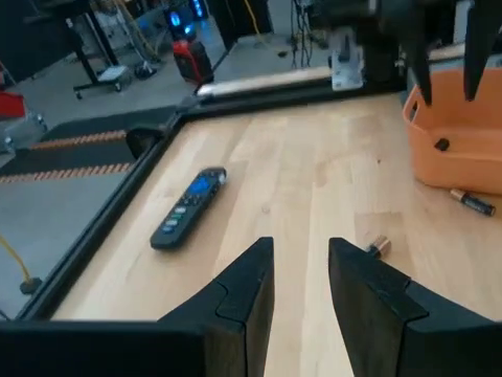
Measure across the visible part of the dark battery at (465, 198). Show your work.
Real size ≈ 4.4 cm
Edge pixels: (450, 190), (493, 213)
Size in pixels = sqrt((493 - 450)^2 + (213 - 190)^2) = 49 px
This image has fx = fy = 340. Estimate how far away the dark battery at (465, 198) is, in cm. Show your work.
Distance = focal length * real size / size in pixels = 340 * 4.4 / 49 = 30.5 cm
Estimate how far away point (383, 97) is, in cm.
54.2
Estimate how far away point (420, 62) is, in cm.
25.7
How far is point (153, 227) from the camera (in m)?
0.409
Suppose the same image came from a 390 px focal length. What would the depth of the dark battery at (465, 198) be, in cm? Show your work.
Distance = focal length * real size / size in pixels = 390 * 4.4 / 49 = 35.0 cm
